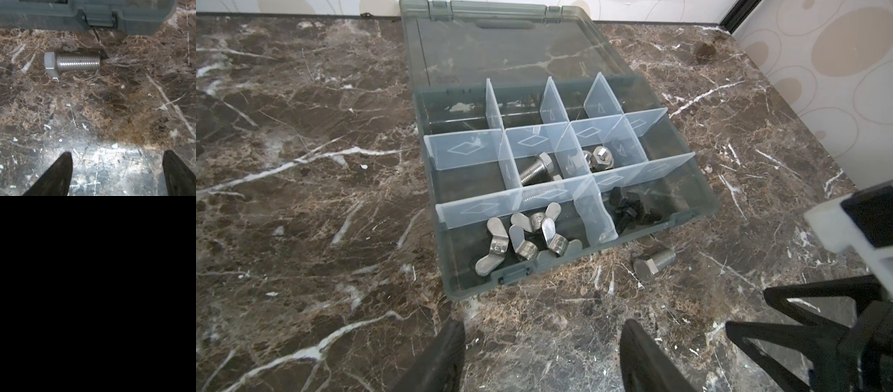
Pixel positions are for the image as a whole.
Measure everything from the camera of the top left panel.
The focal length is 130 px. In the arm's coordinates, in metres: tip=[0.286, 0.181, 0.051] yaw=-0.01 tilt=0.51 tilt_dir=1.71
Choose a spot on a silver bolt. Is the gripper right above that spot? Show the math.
Silver bolt: at (73, 64)
Going straight down, the gripper lands at: (121, 137)
Gap right in the image: about -0.046 m
Gap up in the image: about 0.069 m
Image right, in the arm's axes = (cos(yaw), sin(yaw)) = (cos(-0.01), sin(-0.01)) = (1.000, -0.010)
Image up, in the arm's axes = (-sin(yaw), cos(yaw)) = (0.010, 1.000)
Move = gap right * image right + gap up * image up = -0.046 * (1.000, -0.010) + 0.069 * (0.010, 1.000) = (-0.045, 0.069) m
Target = tip + move = (0.286, 0.181) + (-0.045, 0.069) = (0.241, 0.250) m
Distance to move = sqrt((-0.045)^2 + 0.069^2) = 0.082 m
Lined up (within 0.02 m)? 0.082 >= 0.02, so no
